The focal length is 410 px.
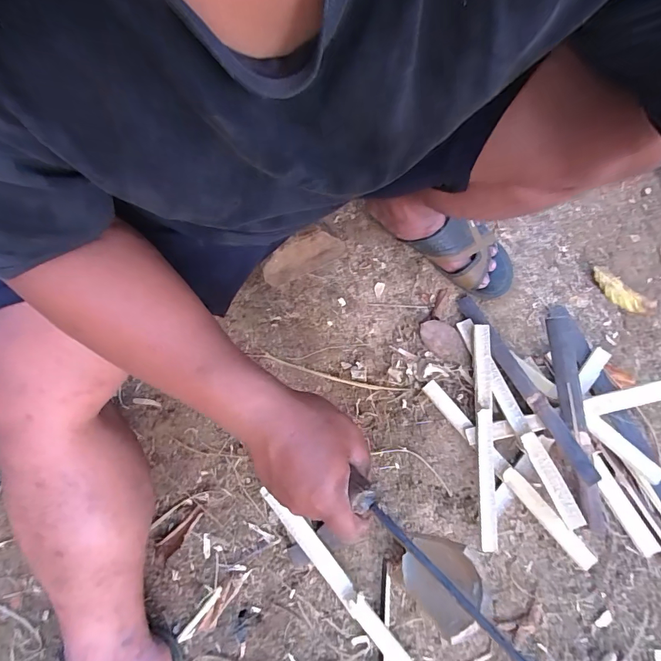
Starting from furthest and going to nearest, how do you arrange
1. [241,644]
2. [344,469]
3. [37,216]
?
1. [241,644]
2. [344,469]
3. [37,216]

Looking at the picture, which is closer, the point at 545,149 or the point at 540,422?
the point at 545,149

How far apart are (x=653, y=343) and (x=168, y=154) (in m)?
0.771

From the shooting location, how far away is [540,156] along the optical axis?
317 millimetres

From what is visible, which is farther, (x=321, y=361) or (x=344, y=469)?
(x=321, y=361)

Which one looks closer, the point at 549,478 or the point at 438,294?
the point at 549,478

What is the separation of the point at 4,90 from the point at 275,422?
237 mm

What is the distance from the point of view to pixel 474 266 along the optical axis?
0.640 metres

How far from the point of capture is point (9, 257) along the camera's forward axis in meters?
0.269

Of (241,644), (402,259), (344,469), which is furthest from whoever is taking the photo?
(402,259)

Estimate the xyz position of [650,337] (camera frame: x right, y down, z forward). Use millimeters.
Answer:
(528, 11, 668)

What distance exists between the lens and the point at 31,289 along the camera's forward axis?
0.302m

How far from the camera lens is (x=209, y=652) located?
1.835ft

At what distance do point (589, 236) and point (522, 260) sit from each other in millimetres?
141

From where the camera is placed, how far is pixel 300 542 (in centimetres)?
56.1

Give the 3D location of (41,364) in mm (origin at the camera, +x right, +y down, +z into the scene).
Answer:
(-265, 31, 373)

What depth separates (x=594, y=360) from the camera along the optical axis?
2.034 feet

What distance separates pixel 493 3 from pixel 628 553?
2.372 ft

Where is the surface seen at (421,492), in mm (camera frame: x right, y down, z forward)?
(137, 242, 607)

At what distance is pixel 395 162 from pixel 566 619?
0.666 metres

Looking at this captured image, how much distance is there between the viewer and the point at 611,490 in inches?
23.55

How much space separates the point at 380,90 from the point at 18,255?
253 mm

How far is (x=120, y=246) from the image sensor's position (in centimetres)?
31.2
